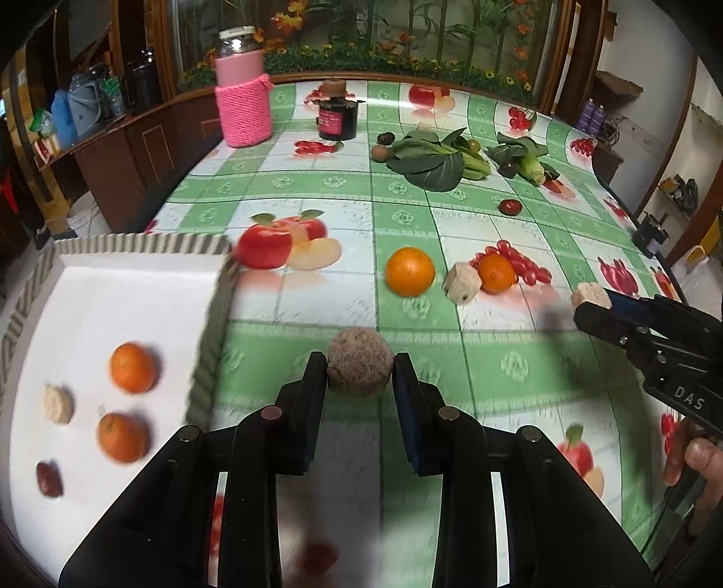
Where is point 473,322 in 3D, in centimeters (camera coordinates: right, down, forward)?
(8.3, 1.9, 18.8)

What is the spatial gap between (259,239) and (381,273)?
0.11m

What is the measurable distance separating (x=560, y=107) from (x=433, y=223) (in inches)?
64.95

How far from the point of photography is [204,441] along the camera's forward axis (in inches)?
2.55

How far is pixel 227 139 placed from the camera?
0.34 metres

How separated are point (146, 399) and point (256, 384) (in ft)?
0.25

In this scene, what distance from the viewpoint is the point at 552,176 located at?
0.35 metres

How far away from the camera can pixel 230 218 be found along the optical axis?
0.24 metres

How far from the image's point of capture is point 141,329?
15.6 centimetres

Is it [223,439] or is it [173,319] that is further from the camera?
[173,319]

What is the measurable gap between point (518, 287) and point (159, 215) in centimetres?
36.7

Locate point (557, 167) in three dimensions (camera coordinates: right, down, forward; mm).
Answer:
(405, -259, 414)

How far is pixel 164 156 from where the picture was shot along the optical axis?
0.98m

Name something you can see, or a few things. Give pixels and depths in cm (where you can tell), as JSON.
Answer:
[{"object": "pink knitted jar", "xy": [243, 91], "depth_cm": 27.3}, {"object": "dark jar", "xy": [338, 116], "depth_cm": 32.8}, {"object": "beige chunk", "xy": [462, 283], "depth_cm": 18.5}, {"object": "round brown-beige chunk", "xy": [359, 369], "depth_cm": 10.9}, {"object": "white tray", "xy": [136, 308], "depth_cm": 16.5}, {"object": "dark red date", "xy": [49, 478]}]

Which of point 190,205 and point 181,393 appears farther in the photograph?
point 190,205

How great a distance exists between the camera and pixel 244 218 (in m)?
0.24

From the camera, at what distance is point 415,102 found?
42.5 cm

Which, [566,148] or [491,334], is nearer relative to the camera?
[491,334]
